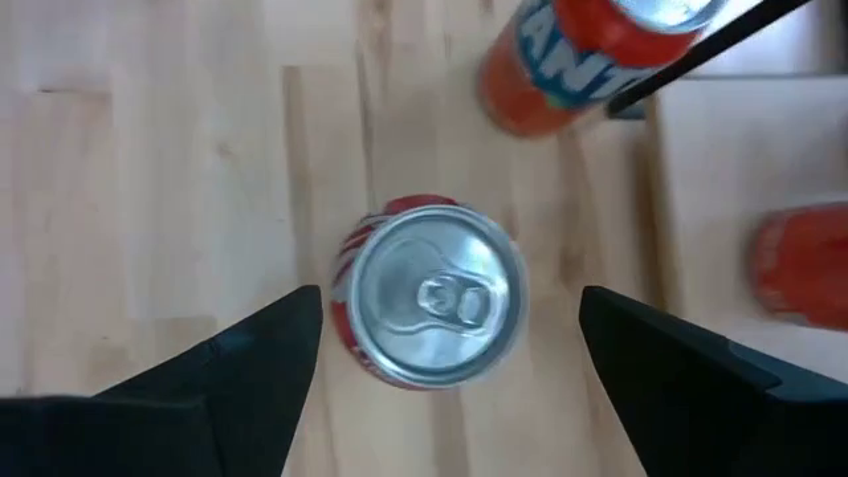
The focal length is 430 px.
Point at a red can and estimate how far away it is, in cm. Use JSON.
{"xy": [799, 244], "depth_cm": 20.9}
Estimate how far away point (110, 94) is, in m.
0.23
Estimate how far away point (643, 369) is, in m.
0.08
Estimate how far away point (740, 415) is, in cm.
6.1
